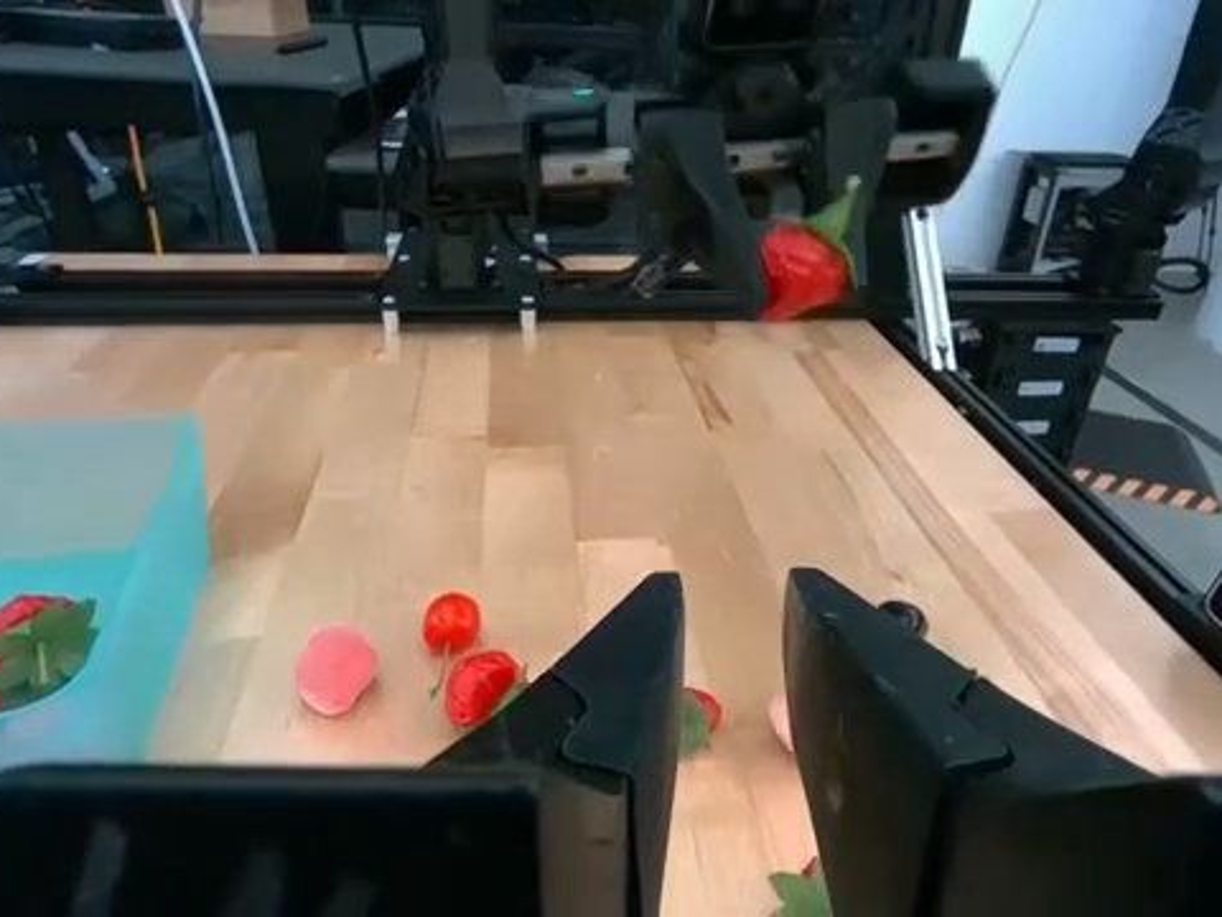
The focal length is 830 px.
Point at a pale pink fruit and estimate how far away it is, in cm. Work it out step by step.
Pixel: (334, 676)
Opposite edges: (336, 625), (336, 714)
Apparent size = 714 - 625 = 89 px
Physical size ≈ 3.4 cm
Distance from the camera = focal length * physical size / apparent size = 830 * 3.4 / 89 = 31.7 cm
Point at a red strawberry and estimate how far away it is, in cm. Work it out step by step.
Pixel: (487, 676)
Opposite edges: (447, 710), (512, 658)
Apparent size = sqrt((512 - 447)^2 + (710 - 658)^2) = 83 px
Physical size ≈ 3.0 cm
Distance from the camera = focal length * physical size / apparent size = 830 * 3.0 / 83 = 30.0 cm
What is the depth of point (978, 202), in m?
3.364
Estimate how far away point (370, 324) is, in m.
0.657
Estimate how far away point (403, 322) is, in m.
0.660
